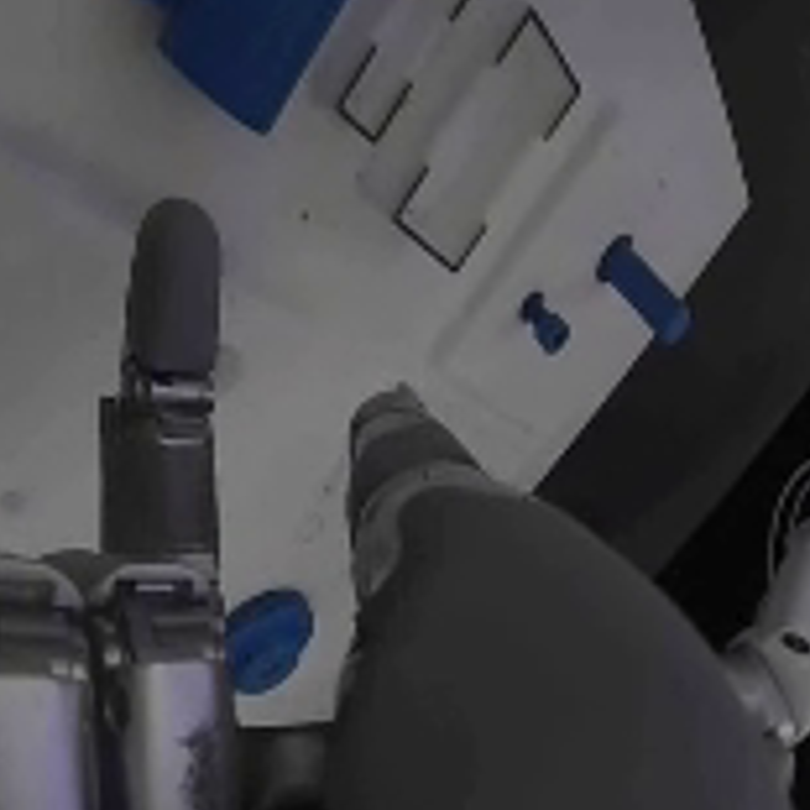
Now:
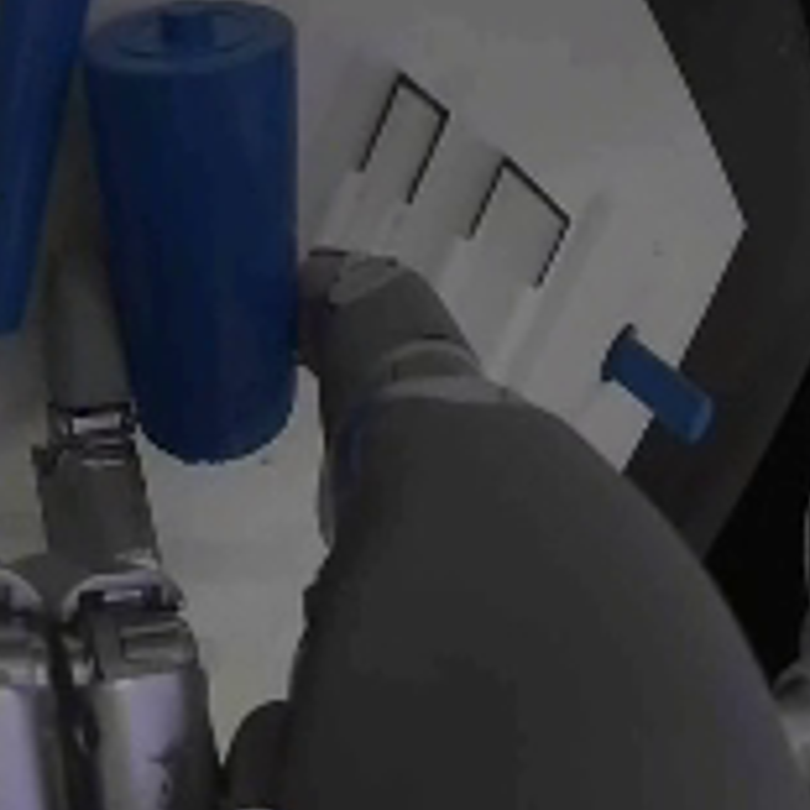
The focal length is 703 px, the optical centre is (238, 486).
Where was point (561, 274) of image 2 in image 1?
[569, 146]
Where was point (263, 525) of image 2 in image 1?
[294, 271]
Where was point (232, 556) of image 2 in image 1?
[265, 287]
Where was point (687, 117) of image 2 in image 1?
[702, 69]
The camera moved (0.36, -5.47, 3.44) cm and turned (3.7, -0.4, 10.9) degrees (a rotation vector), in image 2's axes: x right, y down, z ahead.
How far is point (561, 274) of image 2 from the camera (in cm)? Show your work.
Match in image 1: (569, 146)
Lens distortion: too large to triangulate
Depth ~ 22.0 cm
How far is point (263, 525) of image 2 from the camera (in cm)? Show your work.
Match in image 1: (294, 271)
Lens distortion: too large to triangulate
Depth ~ 20.1 cm
